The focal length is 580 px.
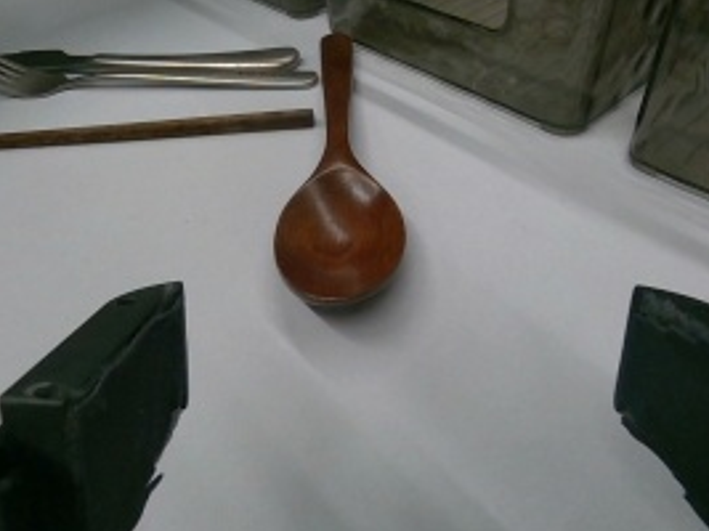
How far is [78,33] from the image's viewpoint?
0.338m

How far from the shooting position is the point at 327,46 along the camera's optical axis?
278mm

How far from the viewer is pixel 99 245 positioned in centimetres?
20.5

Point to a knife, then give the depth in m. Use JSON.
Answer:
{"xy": [179, 57], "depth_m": 0.289}

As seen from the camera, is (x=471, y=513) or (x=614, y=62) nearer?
(x=471, y=513)

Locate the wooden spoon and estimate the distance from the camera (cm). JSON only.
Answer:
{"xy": [335, 219], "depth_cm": 18.6}

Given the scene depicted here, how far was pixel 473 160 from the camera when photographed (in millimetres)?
220

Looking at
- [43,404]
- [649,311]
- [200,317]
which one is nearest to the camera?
[43,404]

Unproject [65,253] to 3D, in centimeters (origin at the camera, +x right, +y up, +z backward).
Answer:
(-10.3, 0.4, -20.3)

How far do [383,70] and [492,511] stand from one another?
20.6 centimetres

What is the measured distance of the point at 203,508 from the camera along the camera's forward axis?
13.6 centimetres

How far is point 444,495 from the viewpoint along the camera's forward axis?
0.439 feet

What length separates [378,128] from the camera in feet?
0.788

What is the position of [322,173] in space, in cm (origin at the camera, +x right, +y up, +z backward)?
(-1.1, 3.1, -19.9)

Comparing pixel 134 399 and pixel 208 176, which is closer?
pixel 134 399

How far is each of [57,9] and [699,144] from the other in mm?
374

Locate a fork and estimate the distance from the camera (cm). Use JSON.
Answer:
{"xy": [49, 80], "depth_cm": 29.0}

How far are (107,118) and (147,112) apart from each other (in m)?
0.019

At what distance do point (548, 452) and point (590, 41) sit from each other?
14.2cm

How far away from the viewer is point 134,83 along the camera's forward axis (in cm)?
28.5
